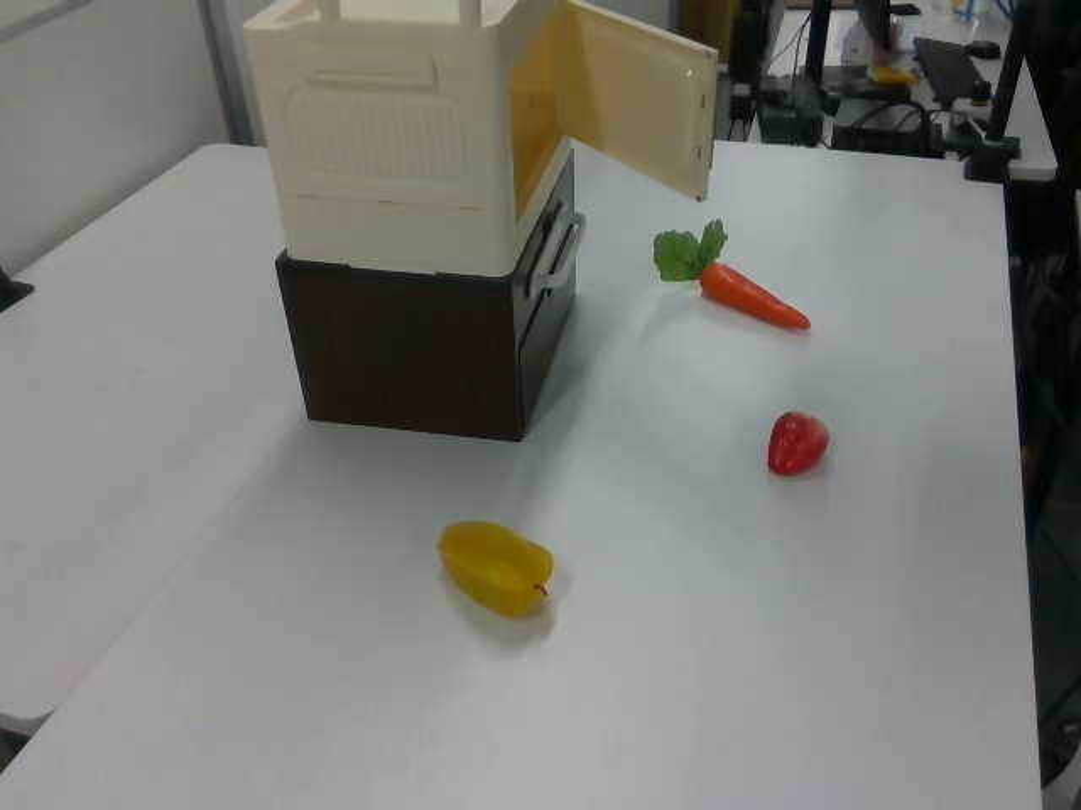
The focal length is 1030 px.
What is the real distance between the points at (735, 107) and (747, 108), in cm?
1.4
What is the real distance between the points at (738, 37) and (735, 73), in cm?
3.3
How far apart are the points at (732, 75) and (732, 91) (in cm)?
3.3
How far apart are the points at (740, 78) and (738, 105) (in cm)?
3.5
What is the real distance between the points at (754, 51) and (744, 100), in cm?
5.3
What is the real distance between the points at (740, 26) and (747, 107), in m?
0.084
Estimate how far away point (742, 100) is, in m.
1.035
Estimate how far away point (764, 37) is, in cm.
102.7
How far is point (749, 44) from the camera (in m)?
0.994
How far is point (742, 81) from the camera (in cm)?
102.1
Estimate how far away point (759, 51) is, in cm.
102.5
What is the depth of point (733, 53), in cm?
100.1
